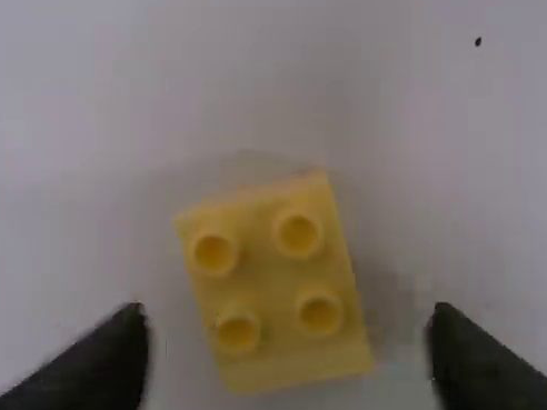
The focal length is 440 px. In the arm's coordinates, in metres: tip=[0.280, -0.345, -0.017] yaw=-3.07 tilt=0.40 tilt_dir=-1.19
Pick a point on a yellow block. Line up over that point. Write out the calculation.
Yellow block: pixel (275, 289)
Spot straight below the gripper: (284, 328)
Error right in the picture ≈ 0.000 m
Error up in the picture ≈ 0.012 m
Picture right, in the arm's axes = (cos(yaw), sin(yaw)) = (cos(-3.07), sin(-3.07)) = (-0.997, -0.072)
Picture up, in the arm's axes = (-sin(yaw), cos(yaw)) = (0.072, -0.997)
Move = error right × picture right + error up × picture up = 0.000 × (-0.997, -0.072) + 0.012 × (0.072, -0.997) = (0.001, -0.012) m
New position = tip + move = (0.280, -0.345) + (0.001, -0.012) = (0.281, -0.357) m
Length of the move = √(0.001² + (-0.012)²) = 0.012 m
Lined up before the move (within 0.02 m)? 0.012 < 0.02, so yes
